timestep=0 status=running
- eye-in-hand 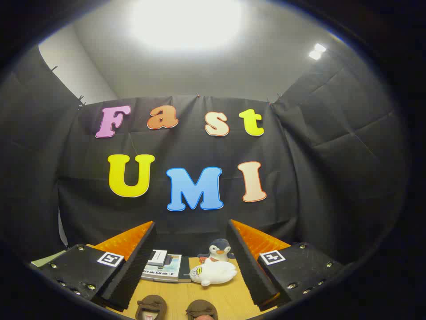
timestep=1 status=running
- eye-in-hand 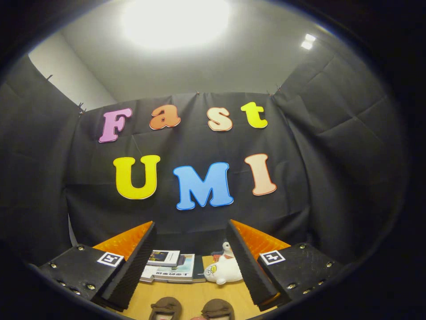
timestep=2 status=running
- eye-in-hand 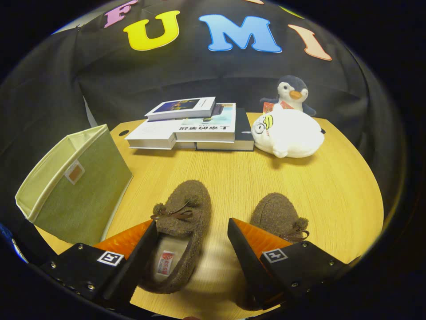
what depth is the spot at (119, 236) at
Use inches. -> 3.4 inches
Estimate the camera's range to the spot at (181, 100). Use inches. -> 21.6 inches
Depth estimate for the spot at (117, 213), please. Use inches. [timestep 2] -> 10.0 inches
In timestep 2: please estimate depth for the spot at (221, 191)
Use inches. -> 11.5 inches
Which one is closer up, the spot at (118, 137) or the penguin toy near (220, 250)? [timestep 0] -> The penguin toy near (220, 250)
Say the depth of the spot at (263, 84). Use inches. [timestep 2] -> 22.7 inches
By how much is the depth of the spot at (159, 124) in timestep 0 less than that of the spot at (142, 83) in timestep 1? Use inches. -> 45.6 inches
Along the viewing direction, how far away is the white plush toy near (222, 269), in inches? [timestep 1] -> 15.8 inches
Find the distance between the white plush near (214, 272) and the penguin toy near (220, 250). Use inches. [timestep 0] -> 5.3 inches
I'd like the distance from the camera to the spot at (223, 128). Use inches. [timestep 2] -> 14.2 inches
